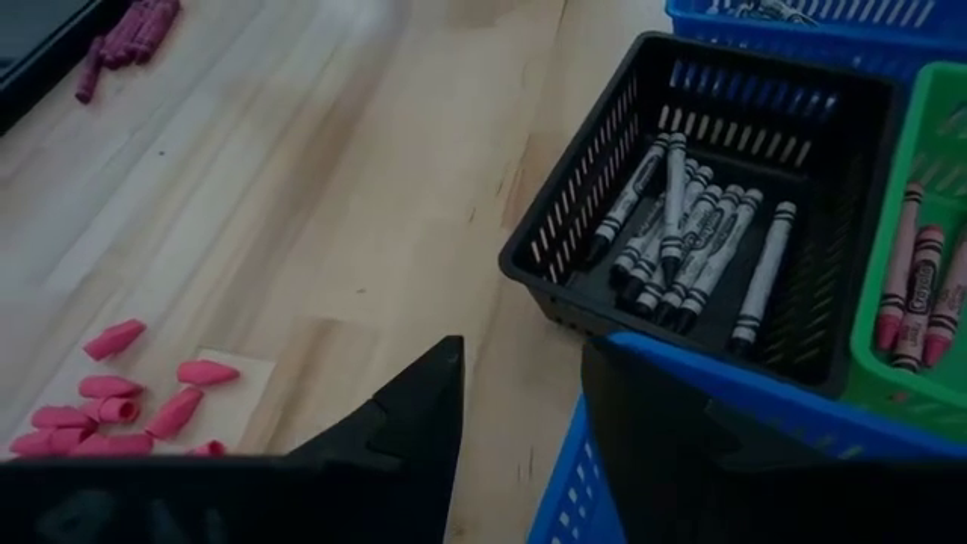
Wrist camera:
**Question:** Is the black basket at 790,123 inside 0.11 meters of the manipulator's finger tips? Reply YES or NO.
**Answer:** NO

**Question:** Is the grey crayon at 703,287 inside 0.2 meters of the manipulator's finger tips? Reply YES or NO.
**Answer:** YES

**Question:** Is the white crayon at 777,239 inside 0.07 meters of the manipulator's finger tips? Reply YES or NO.
**Answer:** NO

**Question:** Is the maroon crayon at 928,248 inside 0.12 meters of the manipulator's finger tips? Reply YES or NO.
**Answer:** NO

**Question:** Is the green basket at 922,399 inside 0.08 meters of the manipulator's finger tips? Reply YES or NO.
**Answer:** NO

